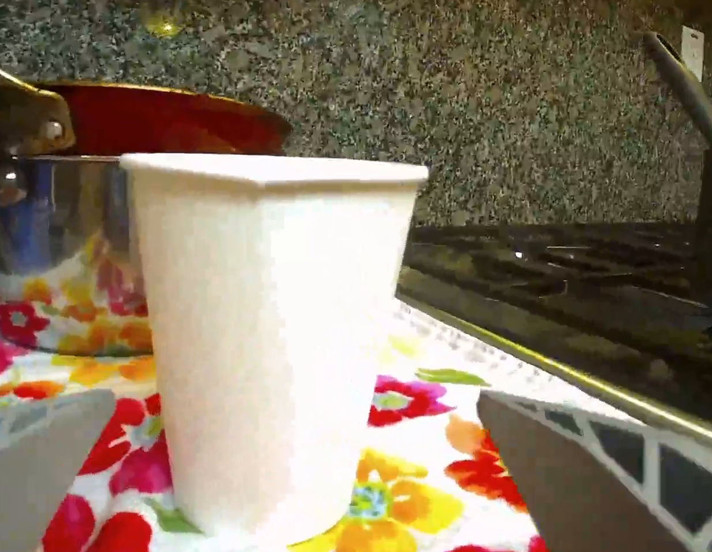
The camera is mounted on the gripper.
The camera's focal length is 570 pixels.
What depth does the camera see the white tapered paper cup at (271, 344) at? I need it in cm. If something is missing from the image, reply "missing". 13.8
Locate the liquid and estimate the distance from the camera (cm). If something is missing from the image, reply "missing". missing
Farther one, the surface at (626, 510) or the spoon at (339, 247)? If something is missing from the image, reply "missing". missing
